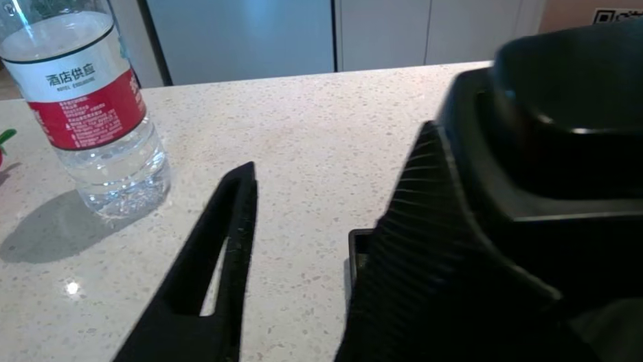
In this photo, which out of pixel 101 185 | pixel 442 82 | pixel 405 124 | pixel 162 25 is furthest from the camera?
pixel 162 25

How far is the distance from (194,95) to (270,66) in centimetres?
133.9

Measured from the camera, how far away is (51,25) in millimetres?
219

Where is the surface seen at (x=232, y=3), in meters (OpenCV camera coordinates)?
(-0.315, -0.620, 1.567)

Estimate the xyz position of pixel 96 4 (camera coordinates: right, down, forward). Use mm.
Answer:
(-122, -96, 237)

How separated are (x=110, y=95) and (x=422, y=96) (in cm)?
26.2

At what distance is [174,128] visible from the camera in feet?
1.274

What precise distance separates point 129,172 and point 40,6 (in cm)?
11.0

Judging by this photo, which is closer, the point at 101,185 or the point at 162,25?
the point at 101,185

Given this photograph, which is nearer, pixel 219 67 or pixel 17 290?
pixel 17 290

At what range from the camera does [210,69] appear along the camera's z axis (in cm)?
172.7

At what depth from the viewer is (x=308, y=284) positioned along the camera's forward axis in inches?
10.03

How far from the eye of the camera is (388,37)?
66.26 inches

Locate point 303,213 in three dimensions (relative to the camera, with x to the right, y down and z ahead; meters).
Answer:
(-0.013, 0.022, 0.299)

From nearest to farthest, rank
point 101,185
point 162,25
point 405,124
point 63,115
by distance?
point 63,115 → point 101,185 → point 405,124 → point 162,25

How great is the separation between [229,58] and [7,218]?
148.2cm

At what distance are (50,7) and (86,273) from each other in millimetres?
153

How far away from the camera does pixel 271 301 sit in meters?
0.247

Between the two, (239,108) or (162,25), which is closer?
(239,108)

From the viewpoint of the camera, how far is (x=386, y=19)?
5.387 ft

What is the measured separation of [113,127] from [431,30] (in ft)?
5.189

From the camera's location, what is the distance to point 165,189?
31.5 cm

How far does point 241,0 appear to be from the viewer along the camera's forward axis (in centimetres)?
156.1
